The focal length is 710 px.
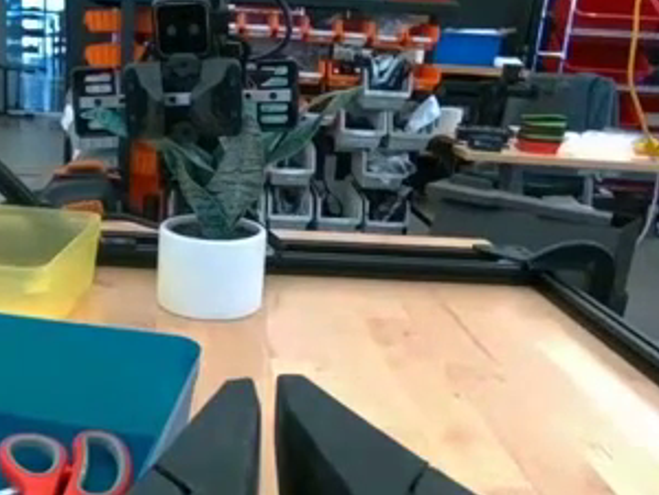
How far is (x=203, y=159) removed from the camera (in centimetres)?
60.1

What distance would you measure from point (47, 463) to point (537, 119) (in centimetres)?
240.0

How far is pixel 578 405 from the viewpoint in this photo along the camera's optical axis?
543mm

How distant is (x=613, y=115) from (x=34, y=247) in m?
3.874

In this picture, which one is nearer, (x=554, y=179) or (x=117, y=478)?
(x=117, y=478)

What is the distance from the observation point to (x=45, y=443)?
37.2 cm

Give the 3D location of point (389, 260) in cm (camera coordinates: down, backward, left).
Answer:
(1.5, -79.5, -6.1)

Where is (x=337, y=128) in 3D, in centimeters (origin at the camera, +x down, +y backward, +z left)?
(-38.0, -236.1, -1.4)

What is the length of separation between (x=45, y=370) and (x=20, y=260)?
0.300 meters

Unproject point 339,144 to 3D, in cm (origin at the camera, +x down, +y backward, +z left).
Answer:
(-33.5, -238.9, -2.2)

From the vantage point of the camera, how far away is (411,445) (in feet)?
1.505

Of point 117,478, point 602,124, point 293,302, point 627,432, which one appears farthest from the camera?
point 602,124

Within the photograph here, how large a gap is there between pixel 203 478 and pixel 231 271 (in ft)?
1.772

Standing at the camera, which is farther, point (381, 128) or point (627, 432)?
point (381, 128)

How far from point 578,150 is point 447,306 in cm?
193.7

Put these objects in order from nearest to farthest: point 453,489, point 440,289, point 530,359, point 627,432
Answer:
point 453,489
point 627,432
point 530,359
point 440,289

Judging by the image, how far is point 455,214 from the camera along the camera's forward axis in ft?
7.367

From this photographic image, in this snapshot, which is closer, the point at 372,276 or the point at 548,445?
the point at 548,445

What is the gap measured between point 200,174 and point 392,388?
242 mm

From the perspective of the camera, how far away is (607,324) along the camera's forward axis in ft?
2.207

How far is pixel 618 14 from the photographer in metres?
4.748

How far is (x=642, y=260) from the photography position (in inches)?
162.07

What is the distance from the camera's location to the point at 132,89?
552 millimetres
